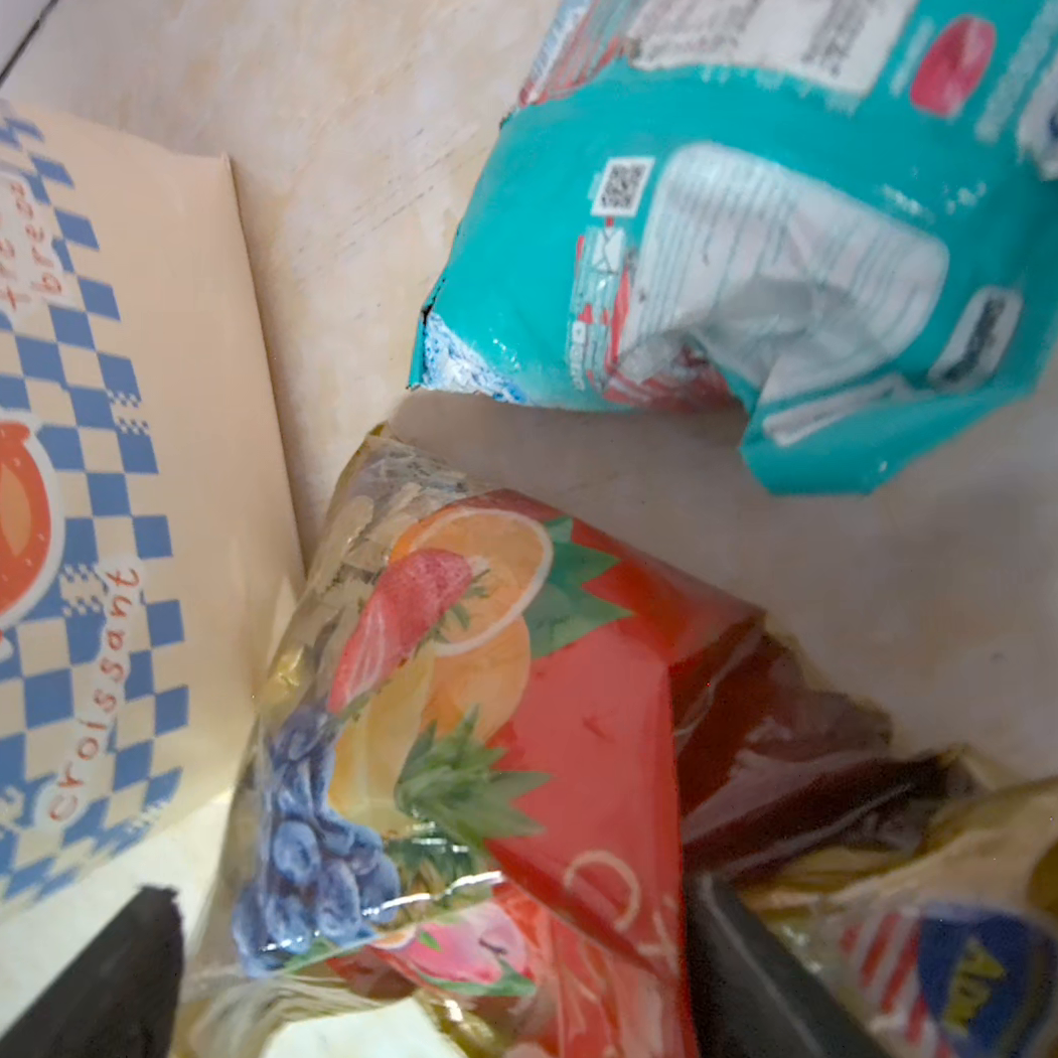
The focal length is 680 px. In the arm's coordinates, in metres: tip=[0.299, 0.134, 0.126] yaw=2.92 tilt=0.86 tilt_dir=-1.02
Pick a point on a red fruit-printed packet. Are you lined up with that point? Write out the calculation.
Red fruit-printed packet: pixel (516, 700)
Going straight down, the gripper lands at: (471, 901)
Gap right in the picture ~ 0.006 m
Gap up in the picture ~ 0.028 m
Picture right, in the arm's axes = (cos(yaw), sin(yaw)) = (cos(2.92), sin(2.92)) = (-0.976, 0.220)
Picture up, in the arm's axes = (-sin(yaw), cos(yaw)) = (-0.220, -0.976)
Move = gap right * picture right + gap up * picture up = 0.006 * (-0.976, 0.220) + 0.028 * (-0.220, -0.976) = (-0.012, -0.026) m
New position = tip + move = (0.299, 0.134) + (-0.012, -0.026) = (0.287, 0.108) m
Length of the move = sqrt((-0.012)**2 + (-0.026)**2) = 0.029 m
Lined up (within 0.02 m)? 0.029 >= 0.02, so no
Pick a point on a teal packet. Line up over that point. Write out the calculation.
Teal packet: pixel (811, 159)
Going straight down, the gripper lands at: (471, 901)
Gap right in the picture ~ 0.041 m
Gap up in the picture ~ 0.128 m
Picture right, in the arm's axes = (cos(yaw), sin(yaw)) = (cos(2.92), sin(2.92)) = (-0.976, 0.220)
Picture up, in the arm's axes = (-sin(yaw), cos(yaw)) = (-0.220, -0.976)
Move = gap right * picture right + gap up * picture up = 0.041 * (-0.976, 0.220) + 0.128 * (-0.220, -0.976) = (-0.068, -0.116) m
New position = tip + move = (0.299, 0.134) + (-0.068, -0.116) = (0.231, 0.018) m
Length of the move = sqrt((-0.068)**2 + (-0.116)**2) = 0.134 m
Lined up before moving (within 0.02 m)? 0.134 >= 0.02, so no
